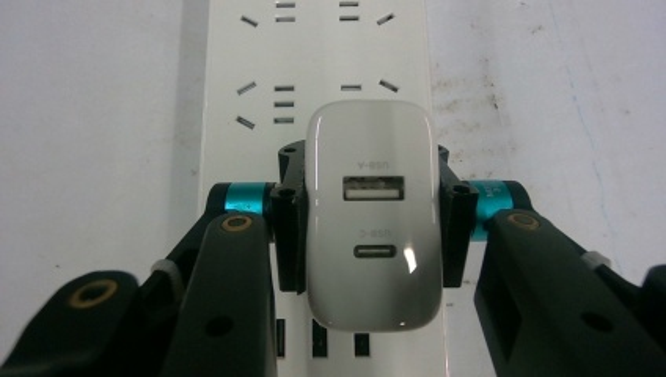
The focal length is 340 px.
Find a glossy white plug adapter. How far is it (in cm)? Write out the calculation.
Position in the image: (373, 255)
Endpoints: (371, 100), (374, 330)
Size in the image = sqrt((374 - 371)^2 + (330 - 100)^2) = 230 px
Real size ≈ 5.9 cm
Depth = focal length * real size / size in the image = 340 * 5.9 / 230 = 8.7 cm
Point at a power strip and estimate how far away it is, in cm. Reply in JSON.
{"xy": [303, 54], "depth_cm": 13.1}
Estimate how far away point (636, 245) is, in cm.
14.8
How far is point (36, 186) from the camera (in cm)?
15.2
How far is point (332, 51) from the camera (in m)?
0.131
